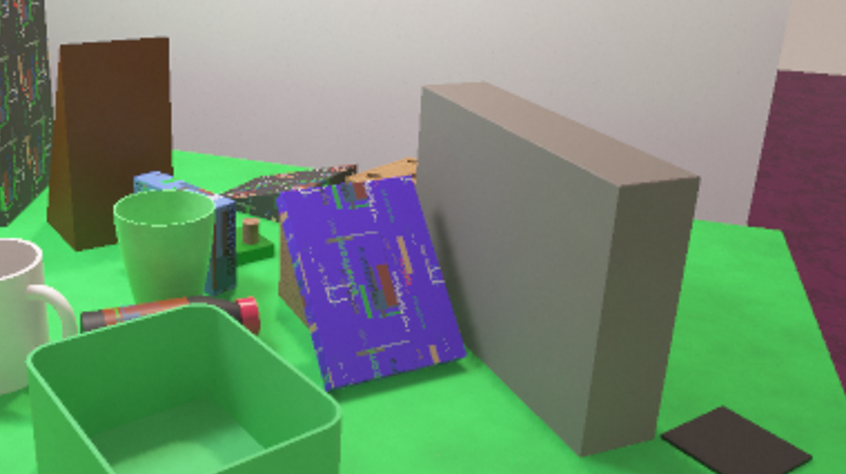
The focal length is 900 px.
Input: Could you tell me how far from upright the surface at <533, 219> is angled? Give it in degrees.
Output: 0°
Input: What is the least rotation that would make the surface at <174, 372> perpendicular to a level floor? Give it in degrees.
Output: 0°
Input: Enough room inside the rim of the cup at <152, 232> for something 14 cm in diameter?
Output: No
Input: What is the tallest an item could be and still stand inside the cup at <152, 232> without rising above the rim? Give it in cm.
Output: 9 cm
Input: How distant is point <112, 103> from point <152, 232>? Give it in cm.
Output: 20 cm
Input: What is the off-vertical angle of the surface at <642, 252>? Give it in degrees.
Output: 0°
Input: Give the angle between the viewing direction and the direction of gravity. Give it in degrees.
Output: 67°
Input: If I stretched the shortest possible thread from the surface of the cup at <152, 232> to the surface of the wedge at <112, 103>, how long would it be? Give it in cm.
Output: 12 cm
